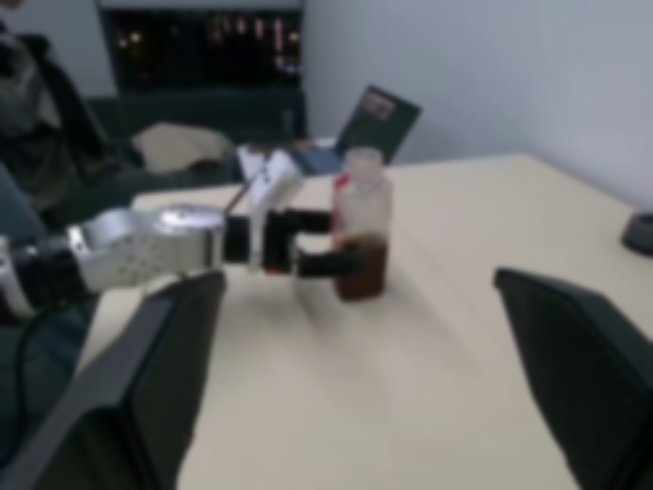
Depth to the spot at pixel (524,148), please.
I'd say 90.5 cm.
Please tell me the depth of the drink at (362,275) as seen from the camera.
43.4 cm.
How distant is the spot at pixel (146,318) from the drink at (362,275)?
approx 37.2 cm
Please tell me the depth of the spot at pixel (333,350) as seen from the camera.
Looks like 38.4 cm.
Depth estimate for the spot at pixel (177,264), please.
About 35.2 cm.
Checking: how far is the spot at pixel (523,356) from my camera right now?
About 9.2 cm from the camera.
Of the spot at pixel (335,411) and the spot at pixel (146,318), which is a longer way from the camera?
It's the spot at pixel (335,411).
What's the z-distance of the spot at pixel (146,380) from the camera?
Close to 6.0 cm.
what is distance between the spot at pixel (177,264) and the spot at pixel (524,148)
Looks like 84.0 cm.
